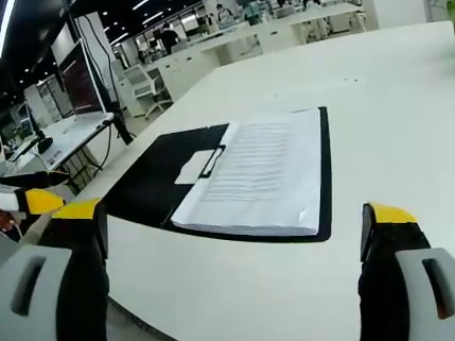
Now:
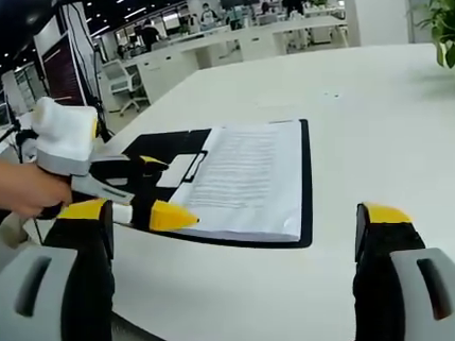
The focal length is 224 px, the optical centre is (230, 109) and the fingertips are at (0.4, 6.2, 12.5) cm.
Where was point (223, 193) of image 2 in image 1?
[238, 187]
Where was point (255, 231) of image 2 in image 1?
[270, 224]
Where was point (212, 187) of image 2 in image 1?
[228, 181]
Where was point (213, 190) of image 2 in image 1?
[229, 184]
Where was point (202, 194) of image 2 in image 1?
[217, 189]
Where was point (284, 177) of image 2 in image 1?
[301, 168]
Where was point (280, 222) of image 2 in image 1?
[295, 214]
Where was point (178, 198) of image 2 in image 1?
[194, 194]
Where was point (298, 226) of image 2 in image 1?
[316, 218]
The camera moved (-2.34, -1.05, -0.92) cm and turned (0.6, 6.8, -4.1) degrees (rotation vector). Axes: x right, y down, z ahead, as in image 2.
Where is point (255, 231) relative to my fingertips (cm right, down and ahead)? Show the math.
Match in image 1: (270, 224)
Lens distortion: noticeable, but triangulation still works here
With the camera's turn undone = (270, 224) rotated by (-0.6, -6.8, 4.1) degrees = (235, 227)
Disparity in x = 235 − 255 = -20 px
Pixels from centre = 235 − 230 = 5 px
Depth = (focal length × move right − pixels from centre × move ahead) ÷ disparity = (224 × (-2.34) − 5 × (-0.92)) ÷ (-20) = (-524.16 − (-4.6)) ÷ (-20) = -519.56 ÷ (-20) = 26.0 cm
Right of the camera ≈ 3.2 cm
Down from the camera ≈ 15.9 cm
Offset = (right, down, depth) − fingertips = (3.2, 15.9, 26.0) − (0.4, 6.2, 12.5) = (2.8, 9.7, 13.5) cm
Between the fingers? no
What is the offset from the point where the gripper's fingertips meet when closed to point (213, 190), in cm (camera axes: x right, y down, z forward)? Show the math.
Match in image 1: (229, 184)
Lens distortion: small
With the camera's turn undone = (229, 184) rotated by (-0.6, -6.8, 4.1) degrees = (197, 186)
Disparity in x = 197 − 213 = -16 px
Pixels from centre = 197 − 230 = -33 px
Depth = (focal length × move right − pixels from centre × move ahead) ÷ disparity = (224 × (-2.34) − (-33) × (-0.92)) ÷ (-16) = (-524.16 − 30.36) ÷ (-16) = -554.52 ÷ (-16) = 34.7 cm
Right of the camera ≈ -2.7 cm
Down from the camera ≈ 13.2 cm
Offset = (right, down, depth) − fingertips = (-2.7, 13.2, 34.7) − (0.4, 6.2, 12.5) = (-3.1, 7.0, 22.2) cm
Between the fingers? no
